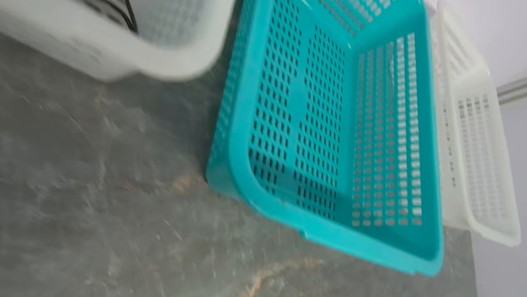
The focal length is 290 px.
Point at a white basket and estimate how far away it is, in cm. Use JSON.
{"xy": [476, 169], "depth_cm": 56.7}
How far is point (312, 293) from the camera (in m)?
0.317
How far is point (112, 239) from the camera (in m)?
0.205
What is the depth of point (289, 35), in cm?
36.3
